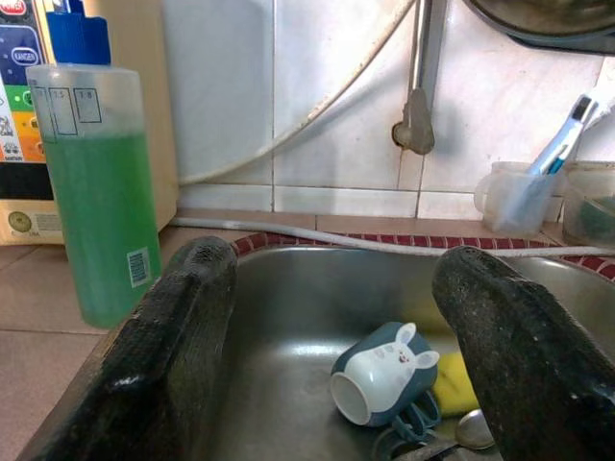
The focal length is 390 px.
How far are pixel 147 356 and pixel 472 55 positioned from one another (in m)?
0.496

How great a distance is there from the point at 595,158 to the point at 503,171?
149 mm

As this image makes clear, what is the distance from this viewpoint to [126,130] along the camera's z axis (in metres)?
0.234

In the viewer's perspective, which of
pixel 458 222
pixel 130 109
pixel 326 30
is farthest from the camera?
pixel 458 222

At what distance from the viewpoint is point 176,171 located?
1.487 ft

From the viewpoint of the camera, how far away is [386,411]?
0.362 meters

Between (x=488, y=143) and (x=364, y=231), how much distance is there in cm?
19.5

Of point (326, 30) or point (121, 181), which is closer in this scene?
point (121, 181)

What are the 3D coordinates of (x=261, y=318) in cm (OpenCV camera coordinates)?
(-5.2, 9.7, 42.7)

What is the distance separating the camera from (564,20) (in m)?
0.385

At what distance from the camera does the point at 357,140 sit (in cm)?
48.1

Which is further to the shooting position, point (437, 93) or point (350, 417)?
point (437, 93)

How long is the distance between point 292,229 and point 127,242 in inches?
8.38

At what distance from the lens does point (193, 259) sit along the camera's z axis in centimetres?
8.4

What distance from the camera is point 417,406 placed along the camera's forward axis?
40.3 centimetres

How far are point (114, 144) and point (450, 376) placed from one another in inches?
15.63

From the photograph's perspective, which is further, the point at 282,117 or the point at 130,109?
the point at 282,117

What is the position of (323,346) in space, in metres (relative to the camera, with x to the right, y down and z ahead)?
(0.018, 0.138, 0.462)

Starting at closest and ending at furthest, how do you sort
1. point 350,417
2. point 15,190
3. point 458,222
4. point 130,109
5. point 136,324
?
1. point 136,324
2. point 130,109
3. point 15,190
4. point 350,417
5. point 458,222

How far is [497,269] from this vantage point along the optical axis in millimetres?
83

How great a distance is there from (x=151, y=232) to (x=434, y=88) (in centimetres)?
36.6

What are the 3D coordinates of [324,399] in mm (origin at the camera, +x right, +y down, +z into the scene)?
(17, 182, 417)

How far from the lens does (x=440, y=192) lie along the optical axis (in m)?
0.505
